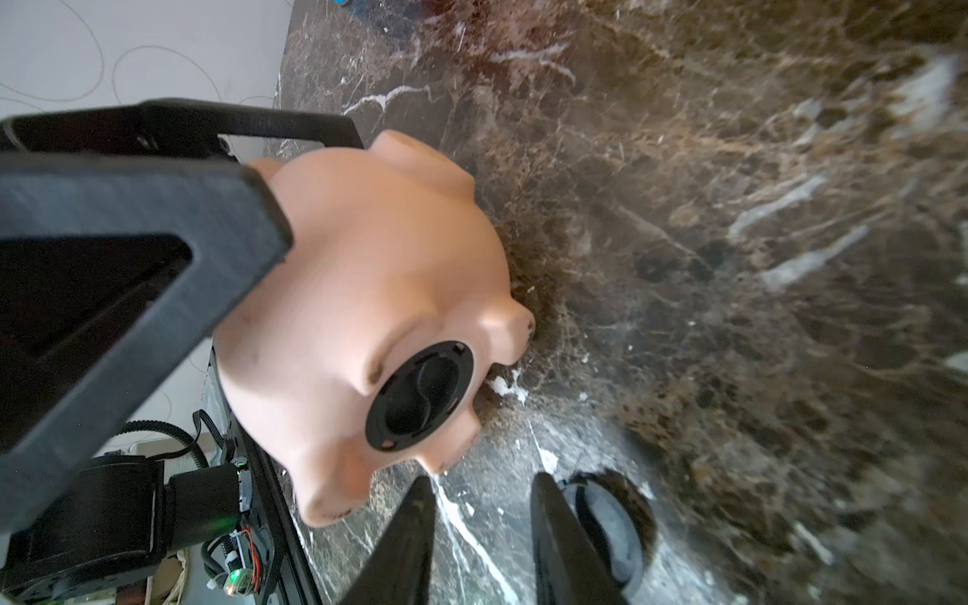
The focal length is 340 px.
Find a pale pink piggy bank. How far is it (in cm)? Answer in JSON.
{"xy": [358, 349], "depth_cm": 8.7}
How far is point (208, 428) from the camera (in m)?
0.410
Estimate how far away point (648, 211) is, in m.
0.119
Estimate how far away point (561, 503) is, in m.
0.080
